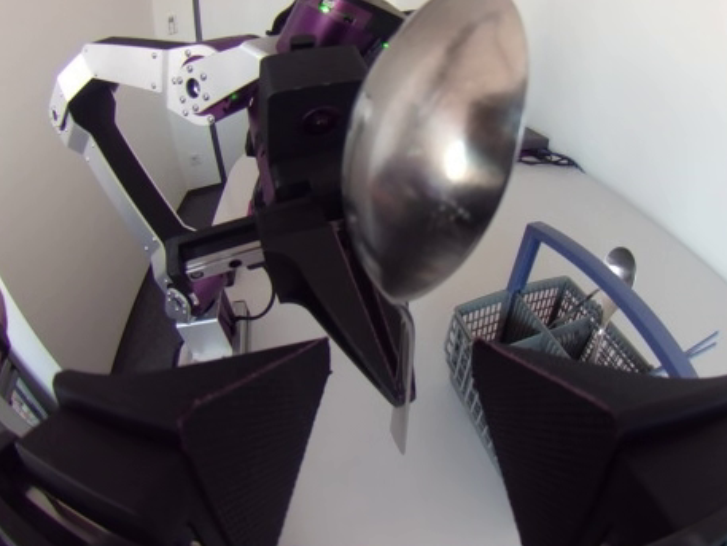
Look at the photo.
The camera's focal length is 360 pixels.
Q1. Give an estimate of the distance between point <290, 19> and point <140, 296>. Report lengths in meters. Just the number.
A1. 1.991

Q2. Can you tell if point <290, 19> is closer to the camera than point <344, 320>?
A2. no

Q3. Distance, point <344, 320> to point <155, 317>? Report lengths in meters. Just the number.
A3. 1.826

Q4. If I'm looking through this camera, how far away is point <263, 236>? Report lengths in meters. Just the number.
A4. 0.141

